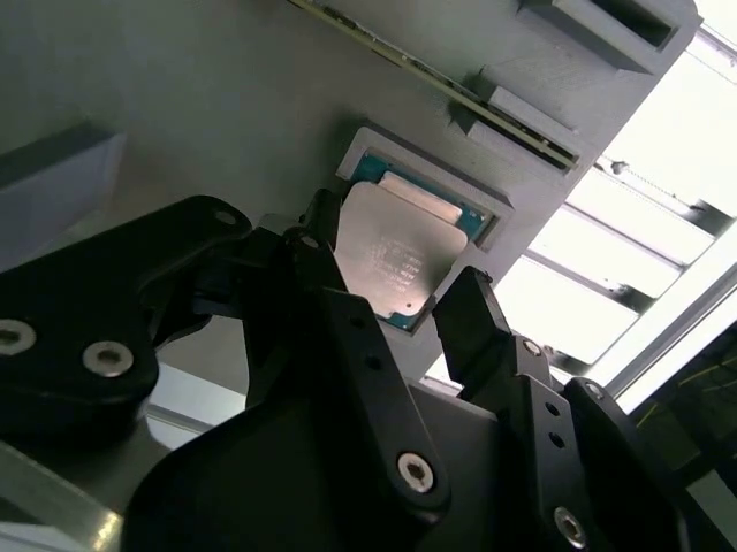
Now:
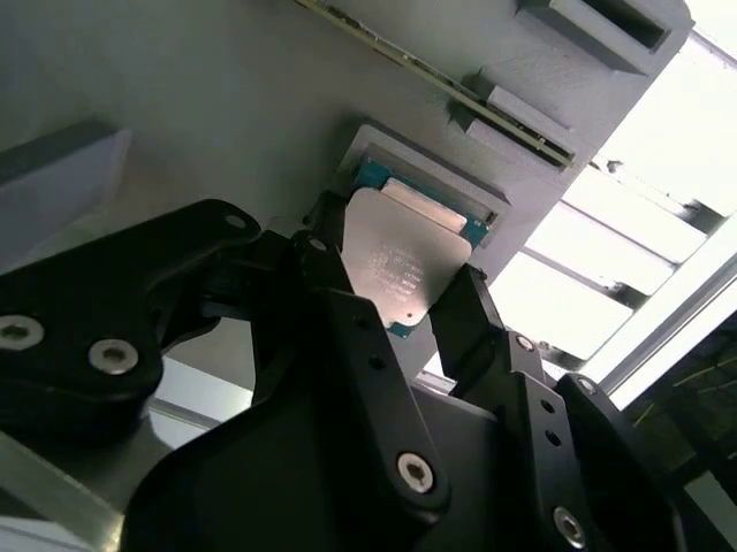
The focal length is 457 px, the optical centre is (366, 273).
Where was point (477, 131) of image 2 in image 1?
[478, 133]
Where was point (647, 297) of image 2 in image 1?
[654, 300]
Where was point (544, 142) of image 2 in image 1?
[547, 143]
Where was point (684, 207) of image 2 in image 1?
[691, 208]
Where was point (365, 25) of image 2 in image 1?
[362, 26]
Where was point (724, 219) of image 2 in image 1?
[732, 220]
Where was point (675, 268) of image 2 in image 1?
[682, 270]
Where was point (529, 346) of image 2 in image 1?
[536, 351]
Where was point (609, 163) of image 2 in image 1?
[614, 164]
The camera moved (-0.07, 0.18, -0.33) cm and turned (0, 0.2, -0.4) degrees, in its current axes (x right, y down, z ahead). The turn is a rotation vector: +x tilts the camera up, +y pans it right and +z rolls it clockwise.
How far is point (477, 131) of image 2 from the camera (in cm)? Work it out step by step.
Same point in image 1: (478, 133)
Lens distortion: small
Corrected for the turn = (478, 133) rotated by (0, -0.2, 0.4) degrees = (477, 134)
Shift in y = 134 - 131 = 3 px, too small to triangulate
Depth ≈ 12.8 cm
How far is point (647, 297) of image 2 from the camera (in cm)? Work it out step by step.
Same point in image 1: (654, 300)
Lens distortion: small
Corrected for the turn = (654, 300) rotated by (0, -0.2, 0.4) degrees = (652, 302)
Shift in x = 652 - 647 = 5 px, too small to triangulate
Depth ≈ 19.0 cm
